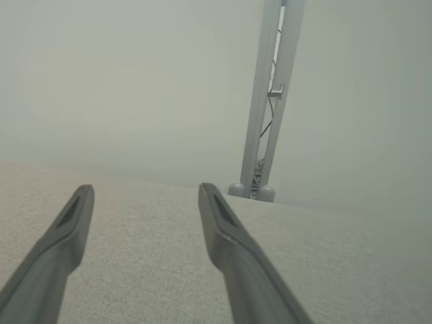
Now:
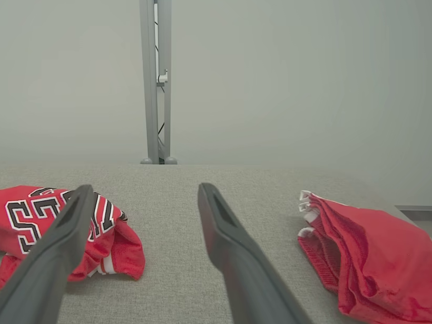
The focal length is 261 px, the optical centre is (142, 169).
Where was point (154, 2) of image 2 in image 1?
[282, 5]
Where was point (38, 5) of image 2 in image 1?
[145, 7]
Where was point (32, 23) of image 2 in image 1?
[135, 27]
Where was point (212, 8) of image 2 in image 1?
[358, 14]
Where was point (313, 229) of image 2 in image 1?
out of view
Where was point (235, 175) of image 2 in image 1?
[385, 241]
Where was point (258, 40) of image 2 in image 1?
[417, 58]
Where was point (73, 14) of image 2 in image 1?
[181, 18]
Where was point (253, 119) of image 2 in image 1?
[389, 156]
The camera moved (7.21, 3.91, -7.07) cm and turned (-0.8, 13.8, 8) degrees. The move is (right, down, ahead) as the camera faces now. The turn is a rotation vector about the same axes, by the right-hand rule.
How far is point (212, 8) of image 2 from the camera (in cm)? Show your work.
In image 1: (358, 14)
Lens distortion: too large to triangulate
Depth: about 60.8 cm
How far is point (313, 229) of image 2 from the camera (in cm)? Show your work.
In image 1: out of view, so can't triangulate
Depth: about 28.9 cm
